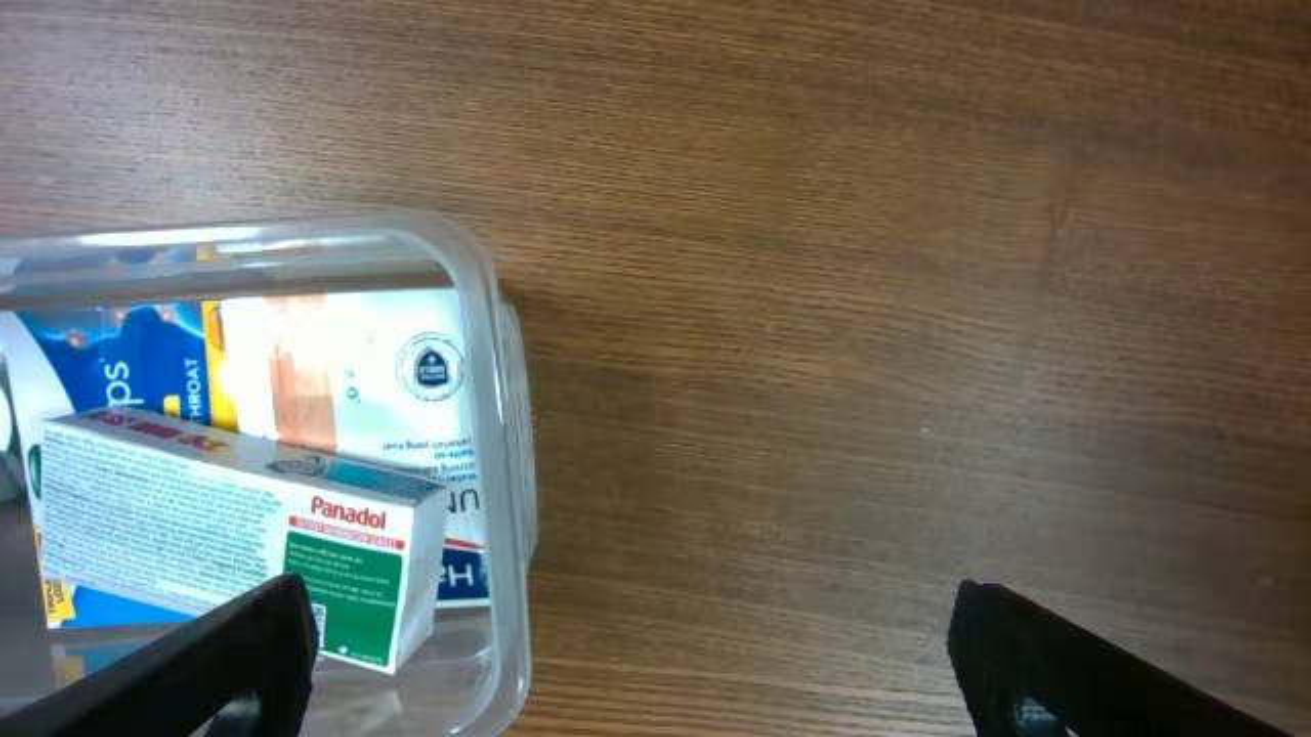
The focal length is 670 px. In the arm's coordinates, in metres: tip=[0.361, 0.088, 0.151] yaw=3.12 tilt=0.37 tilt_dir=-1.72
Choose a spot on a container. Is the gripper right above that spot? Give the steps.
Container: pixel (457, 692)
Spot straight below the gripper: (631, 429)
Error right in the image ≈ -0.048 m
Error up in the image ≈ -0.058 m
Image right, in the arm's axes = (cos(yaw), sin(yaw)) = (cos(3.12), sin(3.12)) = (-1.000, 0.022)
Image up, in the arm's axes = (-sin(yaw), cos(yaw)) = (-0.022, -1.000)
Move = error right × image right + error up × image up = -0.048 × (-1.000, 0.022) + (-0.058) × (-0.022, -1.000) = (0.049, 0.057) m
New position = tip + move = (0.361, 0.088) + (0.049, 0.057) = (0.410, 0.145) m
Distance to move = √(0.049² + 0.057²) = 0.075 m
Lined up (within 0.02 m)? 0.075 ≥ 0.02, so no
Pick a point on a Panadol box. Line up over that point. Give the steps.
Panadol box: pixel (193, 508)
Spot straight below the gripper: (631, 429)
Error right in the image ≈ -0.125 m
Error up in the image ≈ -0.012 m
Image right, in the arm's axes = (cos(yaw), sin(yaw)) = (cos(3.12), sin(3.12)) = (-1.000, 0.022)
Image up, in the arm's axes = (-sin(yaw), cos(yaw)) = (-0.022, -1.000)
Move = error right × image right + error up × image up = -0.125 × (-1.000, 0.022) + (-0.012) × (-0.022, -1.000) = (0.125, 0.009) m
New position = tip + move = (0.361, 0.088) + (0.125, 0.009) = (0.486, 0.097) m
Distance to move = √(0.125² + 0.009²) = 0.125 m
Already lined up (within 0.02 m)? 0.125 ≥ 0.02, so no
